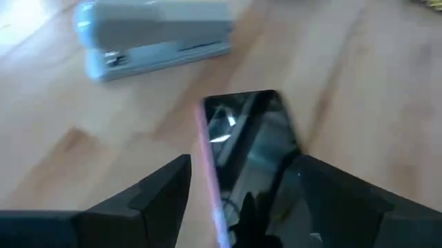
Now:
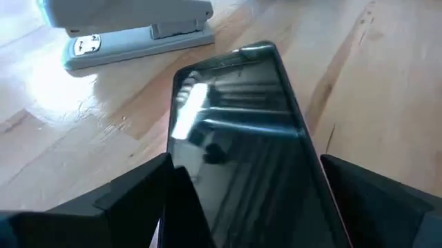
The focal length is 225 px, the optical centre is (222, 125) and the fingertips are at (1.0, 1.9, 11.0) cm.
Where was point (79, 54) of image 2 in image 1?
[109, 67]
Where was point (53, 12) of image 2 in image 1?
[96, 38]
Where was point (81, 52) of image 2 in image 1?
[111, 65]
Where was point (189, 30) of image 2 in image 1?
[209, 42]
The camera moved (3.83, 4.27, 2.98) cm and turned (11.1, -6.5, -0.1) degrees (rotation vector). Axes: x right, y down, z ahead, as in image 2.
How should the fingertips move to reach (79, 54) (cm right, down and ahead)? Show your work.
Same point in image 1: (109, 67)
Lens distortion: small
Corrected for the turn = (109, 67) rotated by (-11.1, 6.5, 0.1) degrees = (142, 113)
Shift in x = 142 - 79 = 63 px
Pixels from centre = 142 - 222 = -80 px
Depth = (focal length * move right - pixels from centre * move ahead) / shift = (225 * 3.83 - (-80) * 2.98) / 63 = (861.75 - (-238.4)) / 63 = 1100.15 / 63 = 17.5 cm
Right of the camera ≈ -11.3 cm
Down from the camera ≈ -5.7 cm
From the fingertips = (right, down, depth) - fingertips = (-11.3, -5.7, 17.5) - (1.0, 1.9, 11.0) = (-12.3, -7.6, 6.5) cm
Between the fingers? no
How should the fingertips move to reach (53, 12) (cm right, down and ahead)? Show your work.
Same point in image 1: (96, 38)
Lens distortion: small
Corrected for the turn = (96, 38) rotated by (-11.1, 6.5, 0.1) degrees = (133, 88)
Shift in x = 133 - 53 = 80 px
Pixels from centre = 133 - 222 = -89 px
Depth = (focal length * move right - pixels from centre * move ahead) / shift = (225 * 3.83 - (-89) * 2.98) / 80 = (861.75 - (-265.22)) / 80 = 1126.97 / 80 = 14.1 cm
Right of the camera ≈ -10.8 cm
Down from the camera ≈ -7.3 cm
From the fingertips = (right, down, depth) - fingertips = (-10.8, -7.3, 14.1) - (1.0, 1.9, 11.0) = (-11.8, -9.2, 3.1) cm
Between the fingers? no
